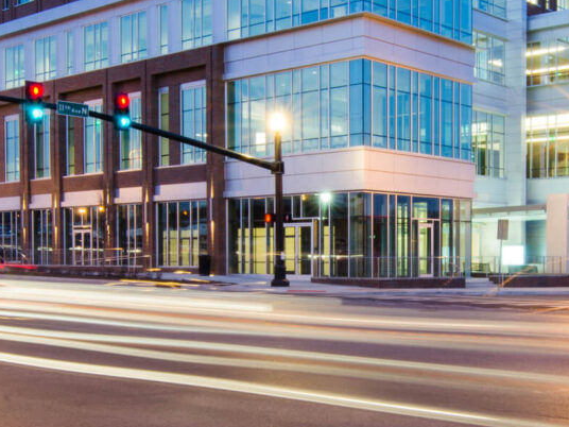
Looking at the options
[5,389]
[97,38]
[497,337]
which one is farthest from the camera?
[97,38]

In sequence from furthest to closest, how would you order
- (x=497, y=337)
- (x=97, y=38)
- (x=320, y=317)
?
(x=97, y=38)
(x=320, y=317)
(x=497, y=337)

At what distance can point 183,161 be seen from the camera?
163 ft

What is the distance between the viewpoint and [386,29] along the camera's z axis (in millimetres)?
42078

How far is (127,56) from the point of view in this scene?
175ft

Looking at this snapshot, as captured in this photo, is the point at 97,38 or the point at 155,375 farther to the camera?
the point at 97,38

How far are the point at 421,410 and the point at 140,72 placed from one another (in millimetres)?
44409

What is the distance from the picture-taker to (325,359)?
44.7 ft

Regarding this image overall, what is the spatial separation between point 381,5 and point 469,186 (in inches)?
410

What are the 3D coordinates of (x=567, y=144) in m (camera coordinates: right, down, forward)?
(17.22, -4.17, 54.59)

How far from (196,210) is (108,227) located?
289 inches

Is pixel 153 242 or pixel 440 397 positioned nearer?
pixel 440 397

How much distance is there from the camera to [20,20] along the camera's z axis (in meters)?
60.0

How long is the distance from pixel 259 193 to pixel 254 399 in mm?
35249

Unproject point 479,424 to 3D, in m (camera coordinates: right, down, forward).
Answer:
(1.83, 1.98, 8.35)

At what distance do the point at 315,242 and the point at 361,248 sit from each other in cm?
261

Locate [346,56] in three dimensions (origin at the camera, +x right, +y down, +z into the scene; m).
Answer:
(2.84, -7.02, 41.48)

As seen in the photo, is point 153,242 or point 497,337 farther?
point 153,242

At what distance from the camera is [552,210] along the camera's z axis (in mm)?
46321

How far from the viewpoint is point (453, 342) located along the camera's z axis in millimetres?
16059

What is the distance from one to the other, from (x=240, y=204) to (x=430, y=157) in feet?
32.5

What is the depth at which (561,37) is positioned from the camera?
5575 cm

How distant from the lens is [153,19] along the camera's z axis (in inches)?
2036
